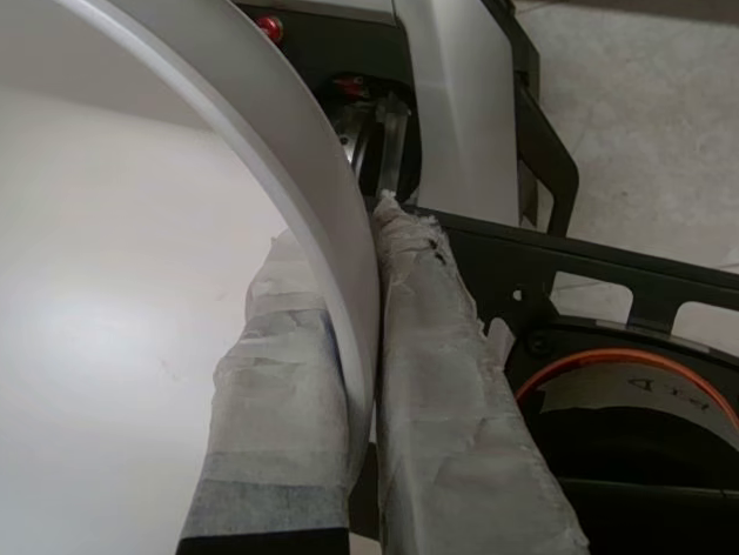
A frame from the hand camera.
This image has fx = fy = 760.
How much distance lies between point 428,65 and the pale floor tiles at 721,142, point to point? -> About 0.374m, straight-line.
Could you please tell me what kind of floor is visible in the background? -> A pale, stone-like floor
Estimate the distance between the camera and point 617,204. -> It's roughly 0.912m from the lens.
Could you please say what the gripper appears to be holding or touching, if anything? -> The gripper's two wrapped fingers appear to be closed around the curved rim of a large, smooth white object.
What distance separates the pale floor tiles at 721,142 from the camera? -> That's 0.850m.
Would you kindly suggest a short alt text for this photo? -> Tape-wrapped gripper fingers at a curved white rim
